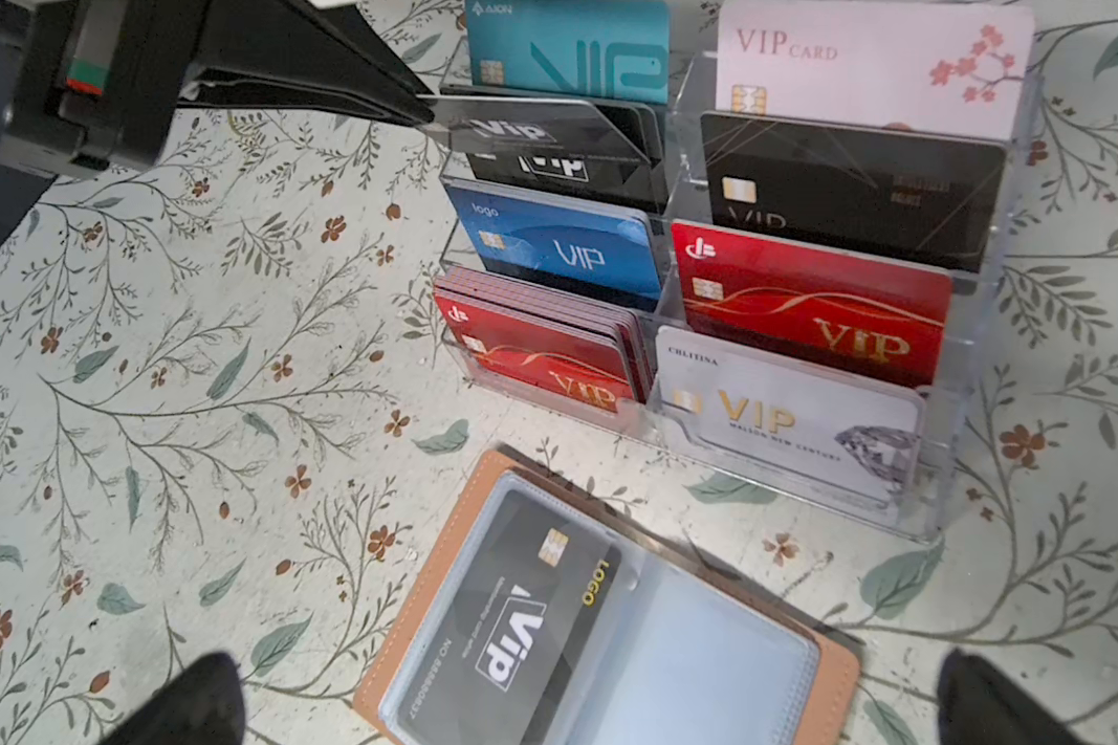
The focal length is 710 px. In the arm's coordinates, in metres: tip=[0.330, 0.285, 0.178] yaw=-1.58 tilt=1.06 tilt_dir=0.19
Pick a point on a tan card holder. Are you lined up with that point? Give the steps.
Tan card holder: at (835, 676)
Where the gripper would land if lowered vertically: (748, 731)
Gap right in the image ~ 0.028 m
Gap up in the image ~ 0.013 m
Image right, in the arm's axes = (cos(yaw), sin(yaw)) = (cos(-1.58), sin(-1.58)) = (-0.009, -1.000)
Image up, in the arm's axes = (-sin(yaw), cos(yaw)) = (1.000, -0.009)
Move = gap right * image right + gap up * image up = 0.028 * (-0.009, -1.000) + 0.013 * (1.000, -0.009) = (0.013, -0.028) m
Goal = tip + move = (0.330, 0.285) + (0.013, -0.028) = (0.343, 0.257) m
Distance to move = sqrt(0.013**2 + (-0.028)**2) = 0.031 m
Lined up (within 0.02 m)? 0.031 >= 0.02, so no
